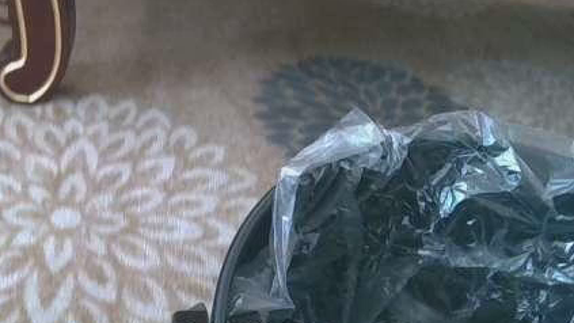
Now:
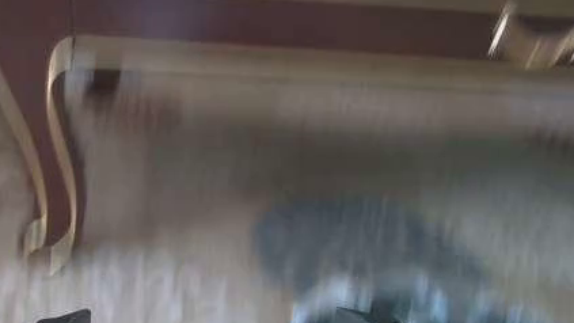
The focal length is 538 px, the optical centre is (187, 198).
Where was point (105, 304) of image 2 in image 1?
[88, 155]
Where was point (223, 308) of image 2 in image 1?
[219, 170]
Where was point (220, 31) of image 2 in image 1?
out of view
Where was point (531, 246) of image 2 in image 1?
[561, 134]
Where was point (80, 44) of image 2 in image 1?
out of view
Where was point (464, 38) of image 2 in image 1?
out of view
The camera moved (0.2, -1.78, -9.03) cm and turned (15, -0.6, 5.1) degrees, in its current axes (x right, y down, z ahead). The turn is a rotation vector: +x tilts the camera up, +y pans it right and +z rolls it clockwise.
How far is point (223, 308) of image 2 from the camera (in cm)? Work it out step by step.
Same point in image 1: (219, 170)
Lens distortion: small
Without the rotation = (219, 170) rotated by (-15, 0.6, -5.1) degrees = (229, 309)
Parallax in x = 229 − 223 = 6 px, too small to triangulate
Estimated depth ≈ 75.1 cm
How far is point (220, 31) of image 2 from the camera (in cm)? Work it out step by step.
Same point in image 1: out of view, so can't triangulate
Estimated depth ≈ 61.8 cm
